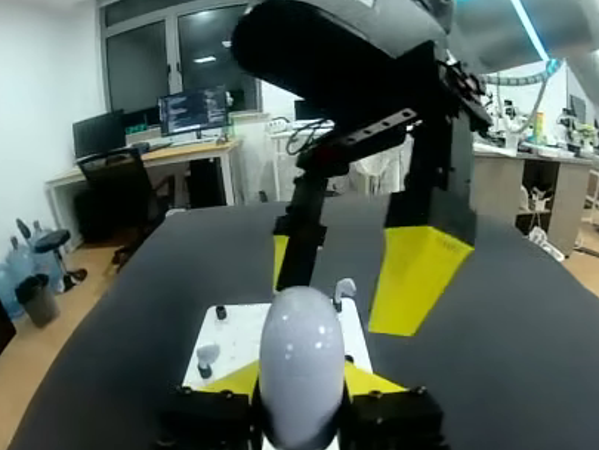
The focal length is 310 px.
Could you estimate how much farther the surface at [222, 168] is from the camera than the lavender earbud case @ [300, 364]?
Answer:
2.149 m
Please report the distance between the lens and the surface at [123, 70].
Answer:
2.593 m
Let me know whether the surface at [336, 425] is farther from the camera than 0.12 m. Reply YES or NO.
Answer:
NO
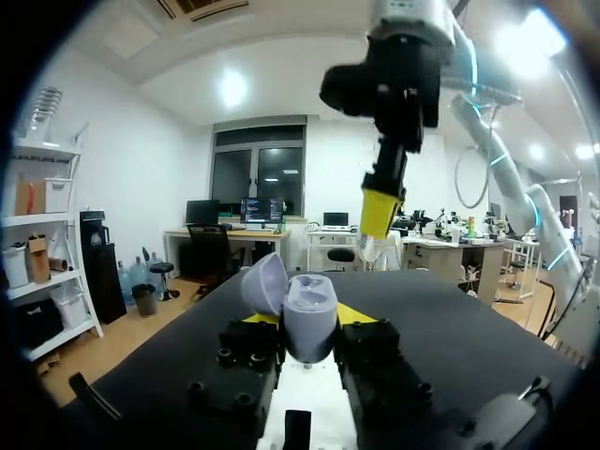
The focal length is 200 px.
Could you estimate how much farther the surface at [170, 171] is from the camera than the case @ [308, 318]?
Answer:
2.190 m
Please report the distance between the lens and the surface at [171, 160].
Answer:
2.260 m
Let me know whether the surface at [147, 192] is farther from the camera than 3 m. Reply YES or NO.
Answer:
NO
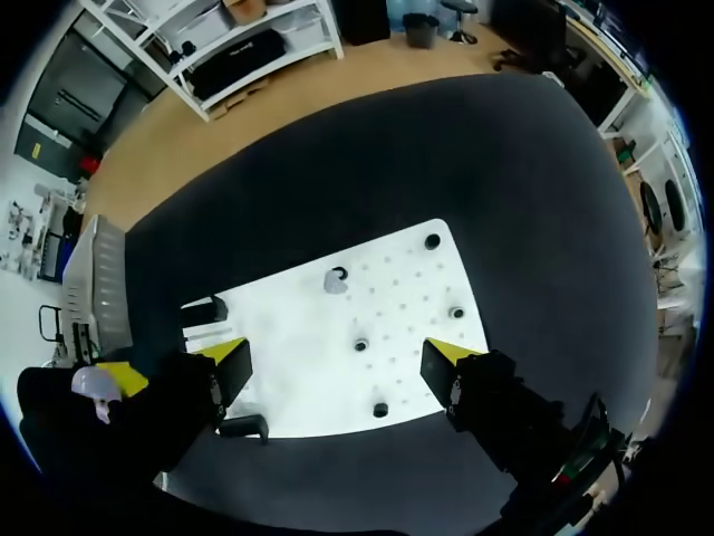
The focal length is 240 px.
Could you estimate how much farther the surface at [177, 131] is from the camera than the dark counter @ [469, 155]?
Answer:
1.317 m
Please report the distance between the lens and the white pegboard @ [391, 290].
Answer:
0.188 m
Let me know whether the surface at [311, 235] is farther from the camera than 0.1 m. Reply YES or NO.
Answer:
YES
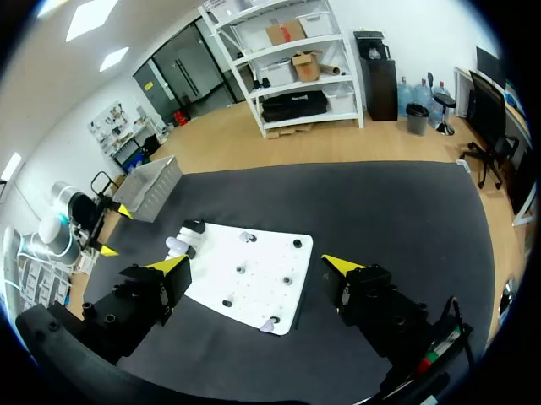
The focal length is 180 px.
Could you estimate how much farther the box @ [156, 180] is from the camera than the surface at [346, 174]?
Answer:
0.158 m
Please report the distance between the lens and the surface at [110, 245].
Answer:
0.514 m
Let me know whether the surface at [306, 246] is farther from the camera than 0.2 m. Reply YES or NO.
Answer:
YES
